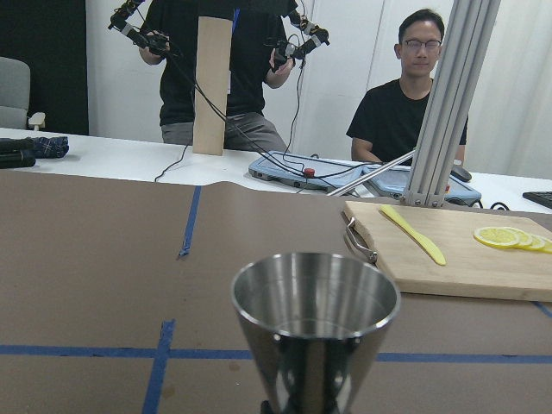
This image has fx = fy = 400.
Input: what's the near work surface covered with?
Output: Brown paper-like covering with blue tape lines
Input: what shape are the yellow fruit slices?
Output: Thin and round
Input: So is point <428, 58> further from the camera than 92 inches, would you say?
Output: no
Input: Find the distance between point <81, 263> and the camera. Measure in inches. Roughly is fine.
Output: about 17 inches
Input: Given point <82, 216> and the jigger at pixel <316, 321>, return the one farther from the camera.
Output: point <82, 216>
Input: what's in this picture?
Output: A shiny metal cup in front of a brown, blue-taped work surface with a cutting board, a yellow knife-like utensil and lemon slices, with two people in black shirts behind it.
